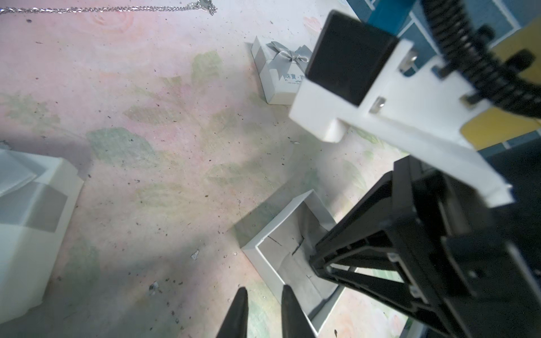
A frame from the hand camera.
[request] How far forward must the end effector still travel before its fingertips draw even with the bow at pixel (x=281, y=73) in millimetres?
[reply] Roughly 175 millimeters
[request] how far left or right do the fingers have to go to be in line with the bow at pixel (x=281, y=73)
Use millimetres.
[reply] Right by 19 millimeters
